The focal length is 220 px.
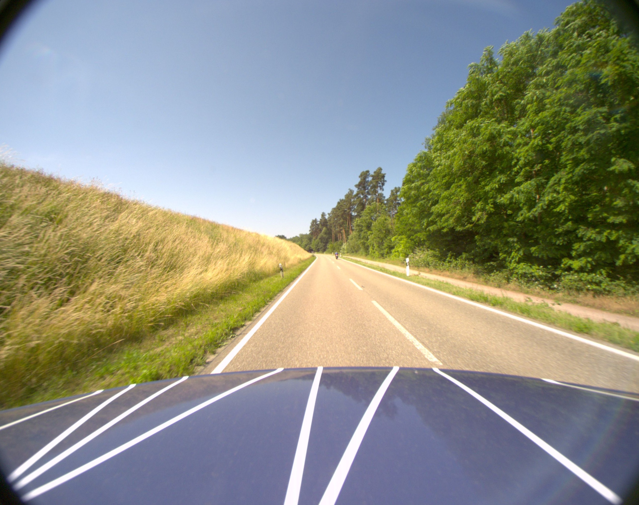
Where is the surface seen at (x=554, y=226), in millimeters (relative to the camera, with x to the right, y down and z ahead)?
(9717, -1169, 9325)

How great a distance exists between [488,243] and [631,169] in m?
6.87

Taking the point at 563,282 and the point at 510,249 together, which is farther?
the point at 510,249

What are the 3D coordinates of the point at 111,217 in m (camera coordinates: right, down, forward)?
(-8.19, -1.45, 8.78)

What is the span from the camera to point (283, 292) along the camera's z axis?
982 centimetres

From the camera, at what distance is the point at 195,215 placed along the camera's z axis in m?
20.2

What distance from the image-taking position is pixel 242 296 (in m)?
8.80

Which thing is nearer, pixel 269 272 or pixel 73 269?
pixel 73 269

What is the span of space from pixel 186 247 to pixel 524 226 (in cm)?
1598

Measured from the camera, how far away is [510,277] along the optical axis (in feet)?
39.6

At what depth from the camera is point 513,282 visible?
39.2ft

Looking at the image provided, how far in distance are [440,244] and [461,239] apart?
1816 mm

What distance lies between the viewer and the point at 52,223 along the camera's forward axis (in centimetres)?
638

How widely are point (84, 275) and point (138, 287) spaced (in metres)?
1.22

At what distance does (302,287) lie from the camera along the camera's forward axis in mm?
10962

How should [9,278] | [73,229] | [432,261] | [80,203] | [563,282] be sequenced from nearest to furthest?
[9,278] → [73,229] → [80,203] → [563,282] → [432,261]

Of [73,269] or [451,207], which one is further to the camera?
[451,207]

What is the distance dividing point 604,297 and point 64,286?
16.3 meters

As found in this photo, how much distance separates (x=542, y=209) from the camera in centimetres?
881

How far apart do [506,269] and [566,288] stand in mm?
3834

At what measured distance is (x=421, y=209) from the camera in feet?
64.3

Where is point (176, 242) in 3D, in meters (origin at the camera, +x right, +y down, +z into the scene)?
(-6.11, -0.52, 9.50)

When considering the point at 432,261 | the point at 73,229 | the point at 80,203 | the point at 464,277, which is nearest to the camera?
the point at 73,229
